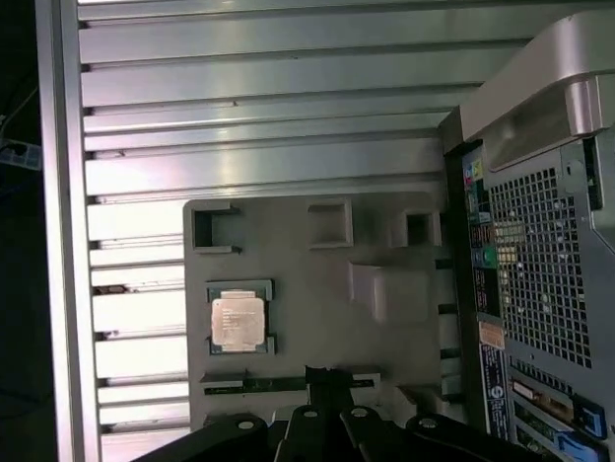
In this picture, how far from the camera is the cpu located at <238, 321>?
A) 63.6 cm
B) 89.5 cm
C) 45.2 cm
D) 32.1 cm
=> D
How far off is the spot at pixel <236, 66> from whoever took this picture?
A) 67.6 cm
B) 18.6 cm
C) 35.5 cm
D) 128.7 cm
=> C
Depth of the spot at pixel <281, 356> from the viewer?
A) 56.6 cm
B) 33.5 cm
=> B
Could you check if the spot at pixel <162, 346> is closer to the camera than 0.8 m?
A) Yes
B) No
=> A
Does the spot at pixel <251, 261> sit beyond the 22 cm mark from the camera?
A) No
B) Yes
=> B
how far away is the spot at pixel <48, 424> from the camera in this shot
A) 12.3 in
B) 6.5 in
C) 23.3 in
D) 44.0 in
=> D
